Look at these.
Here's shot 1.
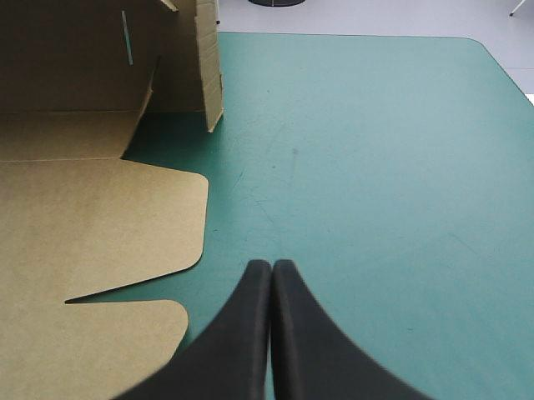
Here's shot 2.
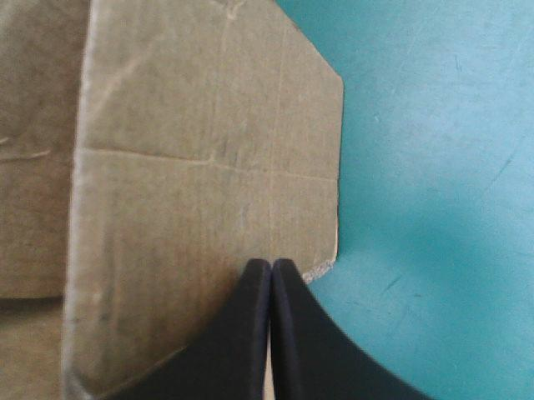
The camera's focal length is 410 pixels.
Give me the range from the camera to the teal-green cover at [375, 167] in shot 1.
17.5 inches
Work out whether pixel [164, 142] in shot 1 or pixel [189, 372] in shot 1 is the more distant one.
pixel [164, 142] in shot 1
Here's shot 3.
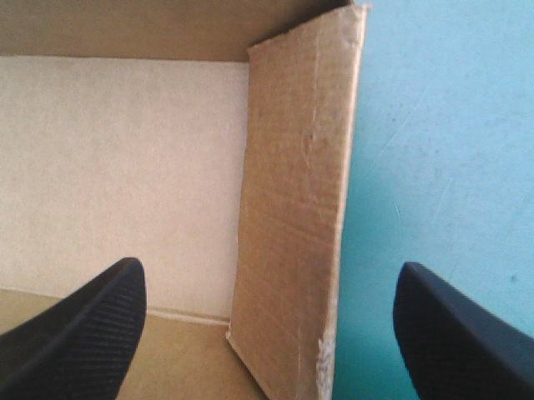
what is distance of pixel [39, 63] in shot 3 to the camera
11.4 inches
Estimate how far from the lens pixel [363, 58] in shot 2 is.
9.2 inches
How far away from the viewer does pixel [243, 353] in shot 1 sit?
2.9 inches
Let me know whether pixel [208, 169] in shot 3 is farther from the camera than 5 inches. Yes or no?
yes
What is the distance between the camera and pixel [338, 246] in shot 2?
9.4 inches
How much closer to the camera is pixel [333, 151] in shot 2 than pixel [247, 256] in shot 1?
4.8 inches
